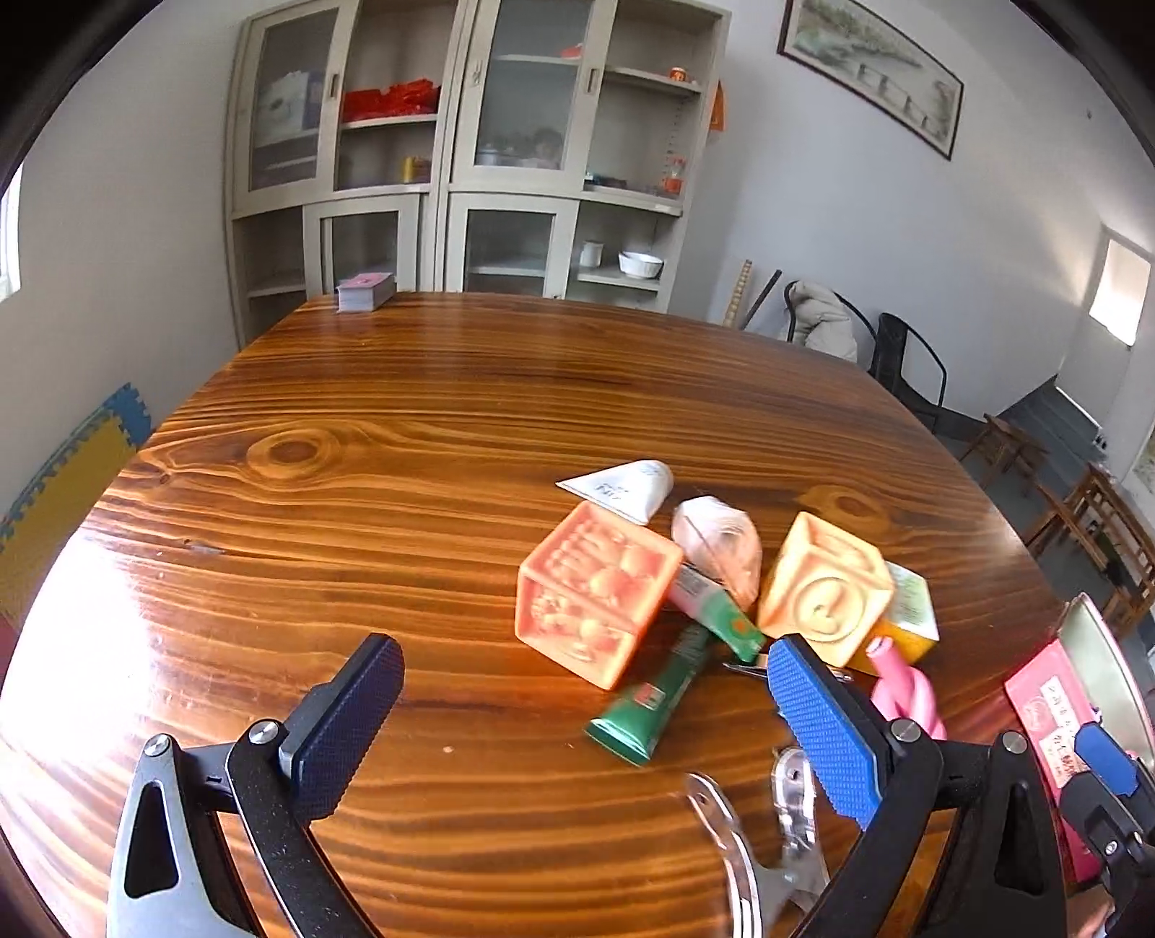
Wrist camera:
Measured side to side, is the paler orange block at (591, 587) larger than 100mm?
no
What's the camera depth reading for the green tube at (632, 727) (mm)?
166
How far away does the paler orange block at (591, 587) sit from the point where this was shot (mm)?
170
